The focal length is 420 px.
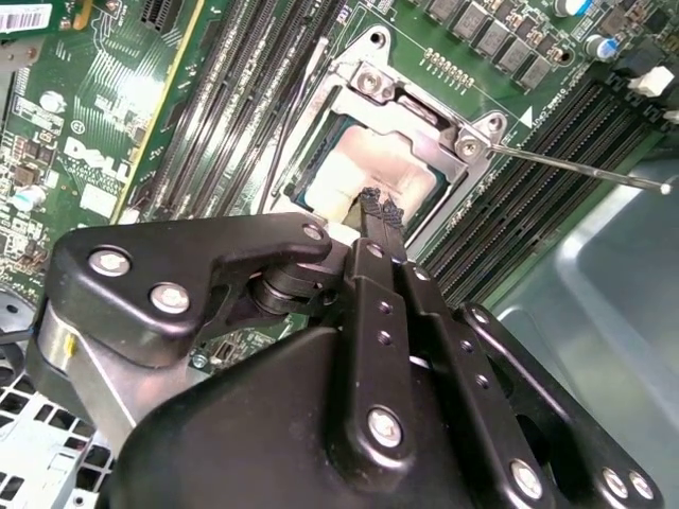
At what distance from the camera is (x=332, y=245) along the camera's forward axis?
118 mm

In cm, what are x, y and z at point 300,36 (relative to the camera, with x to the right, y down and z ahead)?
(-1.3, -7.5, 14.6)

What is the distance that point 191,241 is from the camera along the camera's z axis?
86 millimetres

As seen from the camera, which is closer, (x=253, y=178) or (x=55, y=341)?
(x=55, y=341)

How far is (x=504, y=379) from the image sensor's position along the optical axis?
4.20 inches

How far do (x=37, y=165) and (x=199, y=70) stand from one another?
3.32 inches

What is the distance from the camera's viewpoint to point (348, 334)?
0.082 m

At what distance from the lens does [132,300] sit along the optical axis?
0.065m

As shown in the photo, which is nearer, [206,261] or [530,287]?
[206,261]

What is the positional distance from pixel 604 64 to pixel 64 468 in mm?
310

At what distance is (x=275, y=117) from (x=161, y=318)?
114mm

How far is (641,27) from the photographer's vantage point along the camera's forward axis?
14.7 cm

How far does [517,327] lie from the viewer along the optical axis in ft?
0.637

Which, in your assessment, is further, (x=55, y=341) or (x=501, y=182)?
(x=501, y=182)

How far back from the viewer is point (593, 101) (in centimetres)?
15.9

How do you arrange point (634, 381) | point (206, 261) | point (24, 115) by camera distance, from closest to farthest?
point (206, 261) → point (634, 381) → point (24, 115)

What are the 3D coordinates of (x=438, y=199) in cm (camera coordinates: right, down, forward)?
(4.1, -2.2, 17.3)

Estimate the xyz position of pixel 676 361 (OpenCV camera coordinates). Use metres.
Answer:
(0.107, 0.034, 0.131)

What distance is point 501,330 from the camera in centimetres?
11.8

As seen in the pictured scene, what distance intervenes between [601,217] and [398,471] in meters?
0.171

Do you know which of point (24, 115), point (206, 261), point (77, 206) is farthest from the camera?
point (77, 206)

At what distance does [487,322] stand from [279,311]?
5.8 centimetres

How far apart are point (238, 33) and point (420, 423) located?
5.37 inches
